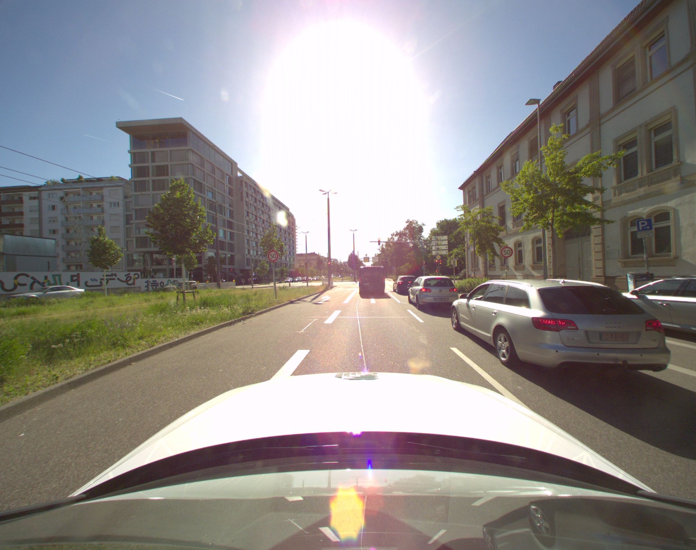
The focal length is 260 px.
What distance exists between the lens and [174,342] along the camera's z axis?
576 cm

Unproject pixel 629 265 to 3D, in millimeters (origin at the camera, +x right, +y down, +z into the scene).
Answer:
(13198, -392, 12445)

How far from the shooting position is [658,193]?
1105 cm

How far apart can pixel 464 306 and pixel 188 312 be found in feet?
30.4

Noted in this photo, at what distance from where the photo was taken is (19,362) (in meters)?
4.06

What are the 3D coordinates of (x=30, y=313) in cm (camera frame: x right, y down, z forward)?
(-1558, 192, 1258)

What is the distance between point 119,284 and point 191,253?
33.0 metres

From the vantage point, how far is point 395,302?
1452 cm

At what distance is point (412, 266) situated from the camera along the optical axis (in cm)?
6657

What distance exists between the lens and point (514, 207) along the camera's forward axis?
12.7 metres

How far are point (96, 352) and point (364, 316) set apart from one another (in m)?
7.09

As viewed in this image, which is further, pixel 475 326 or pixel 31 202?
pixel 31 202

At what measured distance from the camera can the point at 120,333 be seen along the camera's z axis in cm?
594

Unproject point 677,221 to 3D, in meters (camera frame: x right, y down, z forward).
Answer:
(12.98, -2.07, 10.42)

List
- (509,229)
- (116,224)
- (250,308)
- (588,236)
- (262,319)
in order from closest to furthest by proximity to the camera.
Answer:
(262,319) → (250,308) → (588,236) → (509,229) → (116,224)

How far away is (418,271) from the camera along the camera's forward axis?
254ft

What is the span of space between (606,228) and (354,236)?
52412 millimetres

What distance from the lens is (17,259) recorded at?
37.6 metres

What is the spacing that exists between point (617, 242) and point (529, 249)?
7171mm

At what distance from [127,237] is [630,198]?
3278 inches

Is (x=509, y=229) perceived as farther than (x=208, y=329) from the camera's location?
Yes

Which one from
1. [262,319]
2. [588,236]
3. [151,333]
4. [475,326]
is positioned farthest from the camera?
[588,236]

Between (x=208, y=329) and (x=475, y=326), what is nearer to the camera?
(x=475, y=326)
